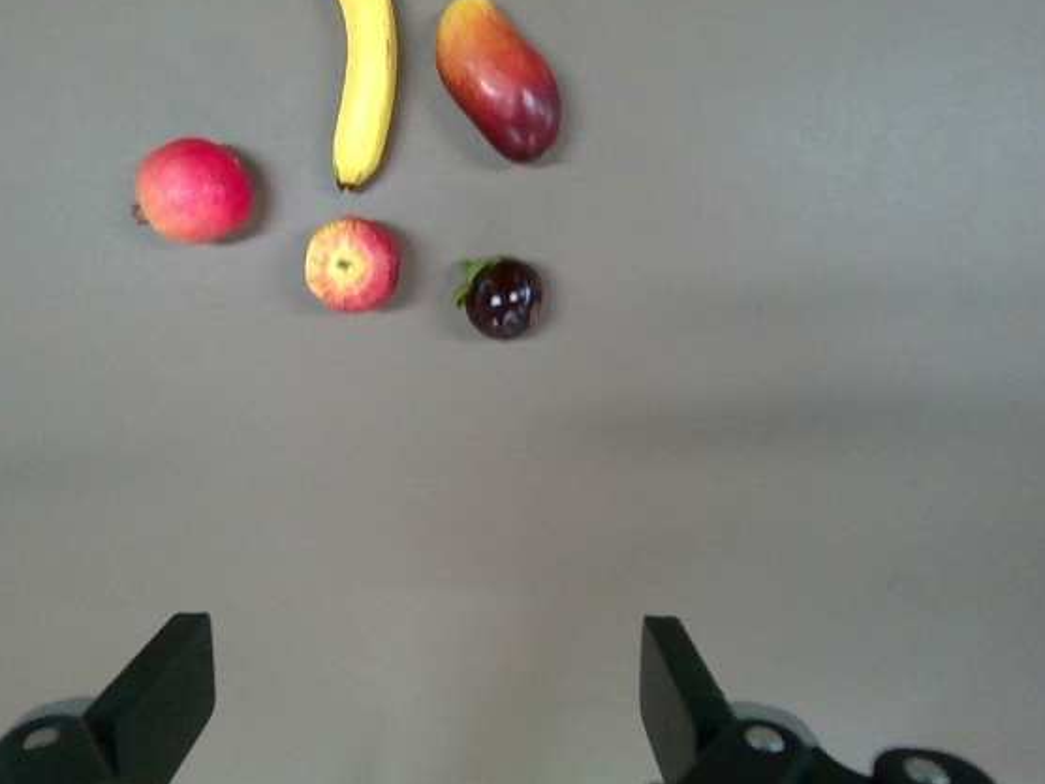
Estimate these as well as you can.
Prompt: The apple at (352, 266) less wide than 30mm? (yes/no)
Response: no

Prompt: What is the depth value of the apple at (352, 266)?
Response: about 516mm

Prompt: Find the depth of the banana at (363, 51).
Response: about 510mm

